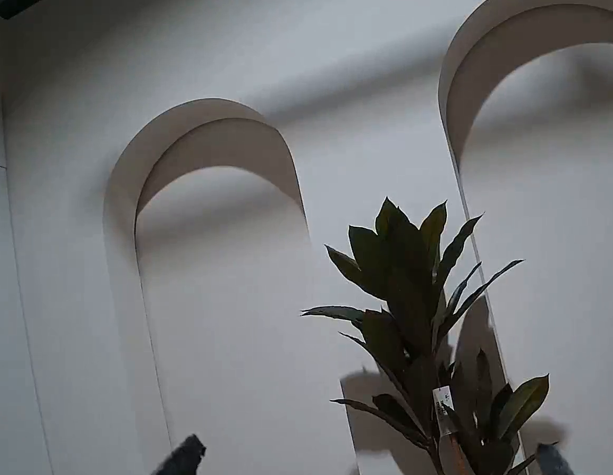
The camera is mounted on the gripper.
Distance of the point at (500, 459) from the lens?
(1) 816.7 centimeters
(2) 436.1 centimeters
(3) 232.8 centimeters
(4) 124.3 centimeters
(4)

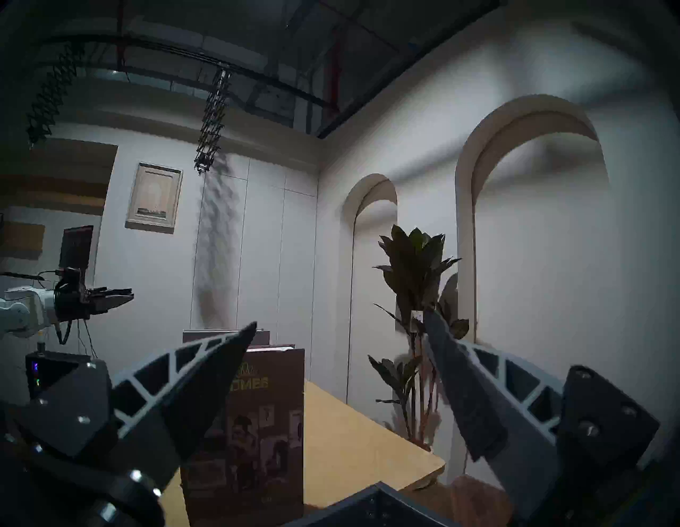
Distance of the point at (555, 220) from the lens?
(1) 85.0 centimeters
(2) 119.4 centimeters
(2)

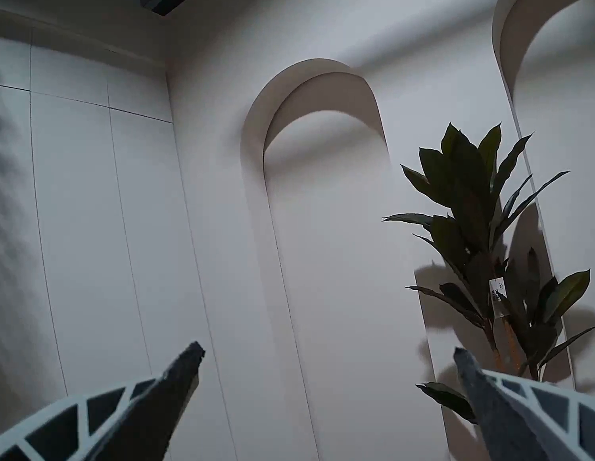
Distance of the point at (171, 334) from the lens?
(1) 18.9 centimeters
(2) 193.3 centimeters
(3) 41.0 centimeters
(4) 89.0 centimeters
(2)

